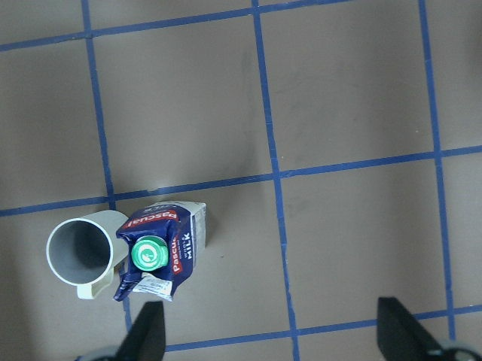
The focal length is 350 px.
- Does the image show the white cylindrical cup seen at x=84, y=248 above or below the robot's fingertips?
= above
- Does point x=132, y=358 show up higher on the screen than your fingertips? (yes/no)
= no
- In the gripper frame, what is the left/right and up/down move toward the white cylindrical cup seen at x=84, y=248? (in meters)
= left: 0.234, down: 0.074
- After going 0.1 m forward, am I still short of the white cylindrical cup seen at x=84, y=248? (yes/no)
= yes
